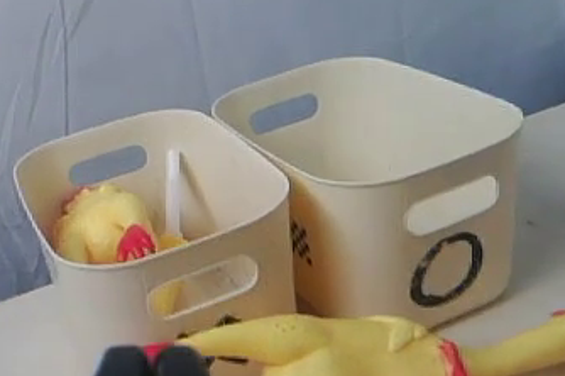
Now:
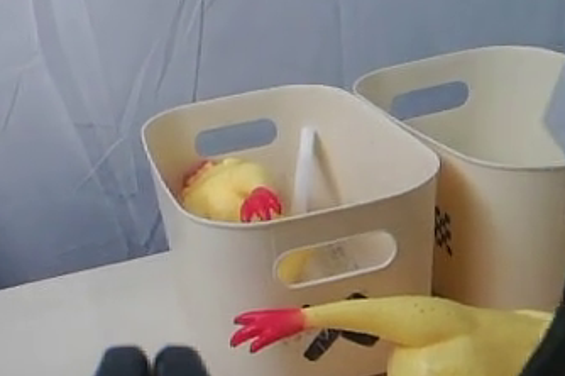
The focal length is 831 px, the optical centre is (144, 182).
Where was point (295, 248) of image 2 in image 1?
[163, 284]
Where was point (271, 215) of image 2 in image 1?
[144, 253]
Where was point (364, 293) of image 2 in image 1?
[234, 316]
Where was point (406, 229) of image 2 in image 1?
[265, 253]
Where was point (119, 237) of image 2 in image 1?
[7, 268]
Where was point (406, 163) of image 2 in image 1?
[262, 186]
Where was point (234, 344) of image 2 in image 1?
out of view
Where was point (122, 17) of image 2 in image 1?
out of view
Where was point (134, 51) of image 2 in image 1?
[2, 86]
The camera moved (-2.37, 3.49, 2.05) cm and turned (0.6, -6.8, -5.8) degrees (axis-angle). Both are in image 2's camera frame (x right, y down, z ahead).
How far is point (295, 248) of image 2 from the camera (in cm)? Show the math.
Match in image 1: (163, 284)
Lens distortion: small
Corrected for the turn = (163, 284) rotated by (-0.6, 6.8, 5.8) degrees = (251, 300)
Shift in y = 300 - 248 = 52 px
Pixels from centre = 300 - 182 = 118 px
Depth = (focal length * move down - pixels from centre * move ahead) / shift = (831 * 3.49 - 118 * 2.05) / 52 = (2900.19 - 241.9) / 52 = 2658.29 / 52 = 51.1 cm
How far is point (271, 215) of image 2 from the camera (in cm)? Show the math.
Match in image 1: (144, 253)
Lens distortion: small
Corrected for the turn = (144, 253) rotated by (-0.6, 6.8, 5.8) degrees = (235, 267)
Shift in y = 267 - 215 = 52 px
Pixels from centre = 267 - 182 = 85 px
Depth = (focal length * move down - pixels from centre * move ahead) / shift = (831 * 3.49 - 85 * 2.05) / 52 = (2900.19 - 174.25) / 52 = 2725.94 / 52 = 52.4 cm
